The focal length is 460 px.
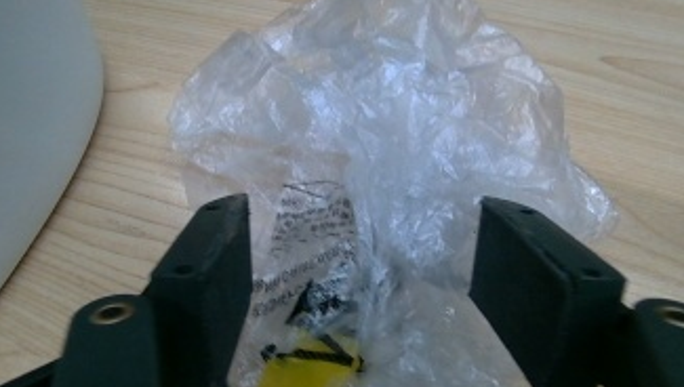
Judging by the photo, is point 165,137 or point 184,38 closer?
point 165,137

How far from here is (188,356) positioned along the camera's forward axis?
6.7 centimetres

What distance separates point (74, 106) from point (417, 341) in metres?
0.118

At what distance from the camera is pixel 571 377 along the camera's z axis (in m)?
0.069

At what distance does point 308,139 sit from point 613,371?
7.5 cm

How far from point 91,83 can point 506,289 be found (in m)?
0.135

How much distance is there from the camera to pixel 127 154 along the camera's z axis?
148 millimetres

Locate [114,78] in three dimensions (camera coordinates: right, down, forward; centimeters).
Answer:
(-8.2, -4.1, 16.3)

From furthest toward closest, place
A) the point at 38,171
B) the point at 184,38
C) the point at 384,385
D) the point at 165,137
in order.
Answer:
the point at 184,38 → the point at 165,137 → the point at 38,171 → the point at 384,385

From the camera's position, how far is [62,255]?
130mm

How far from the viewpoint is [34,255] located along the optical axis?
0.129 m

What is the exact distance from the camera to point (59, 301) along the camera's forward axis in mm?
123

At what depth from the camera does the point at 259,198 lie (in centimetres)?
10.8

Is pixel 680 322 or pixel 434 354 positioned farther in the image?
pixel 434 354

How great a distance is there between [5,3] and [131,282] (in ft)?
0.245

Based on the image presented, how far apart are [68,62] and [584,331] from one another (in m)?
0.142

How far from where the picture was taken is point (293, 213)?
3.96 inches

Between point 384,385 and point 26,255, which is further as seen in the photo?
point 26,255

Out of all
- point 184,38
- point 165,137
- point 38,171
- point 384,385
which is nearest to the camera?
point 384,385

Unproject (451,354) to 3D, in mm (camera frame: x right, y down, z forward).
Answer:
(22, 33, 93)

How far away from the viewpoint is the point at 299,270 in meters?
0.093

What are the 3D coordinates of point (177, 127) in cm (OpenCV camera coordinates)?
(-5.3, -2.1, 14.7)

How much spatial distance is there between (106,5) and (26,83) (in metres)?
0.085
